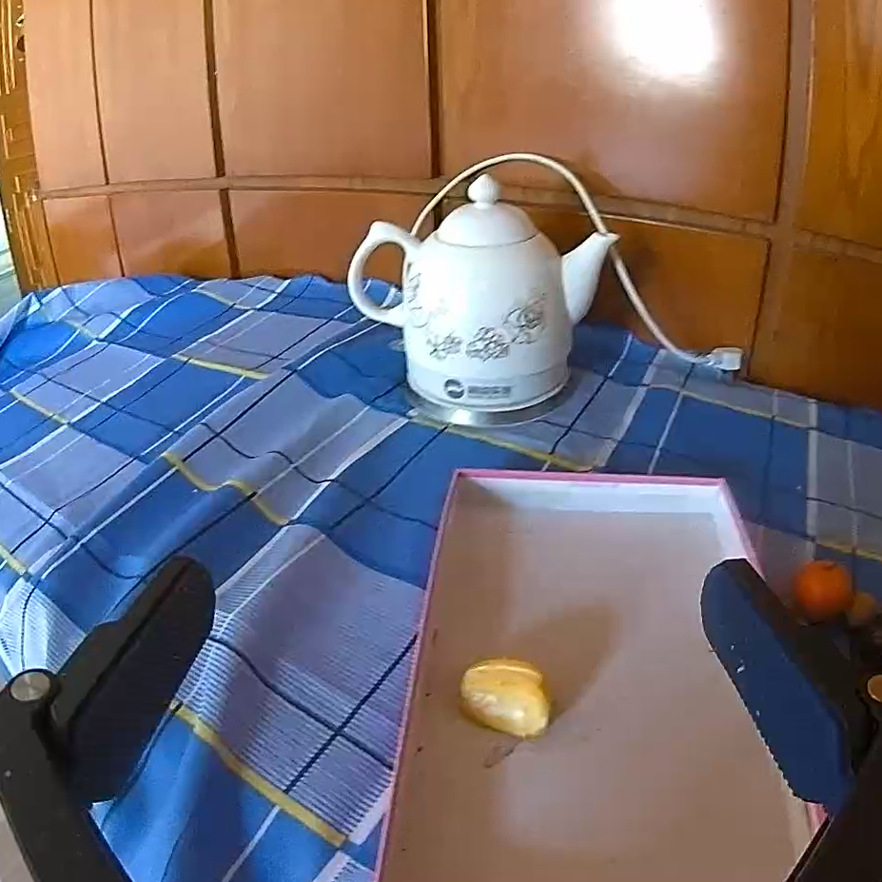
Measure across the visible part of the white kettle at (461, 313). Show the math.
Actual span ≈ 18.3 cm
Endpoints: (422, 397), (513, 205)
Span in pixels = √((513 − 422)² + (397 − 205)²) = 212 px
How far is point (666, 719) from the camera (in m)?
0.25
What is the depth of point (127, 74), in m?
0.81
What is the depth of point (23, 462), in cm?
45.4
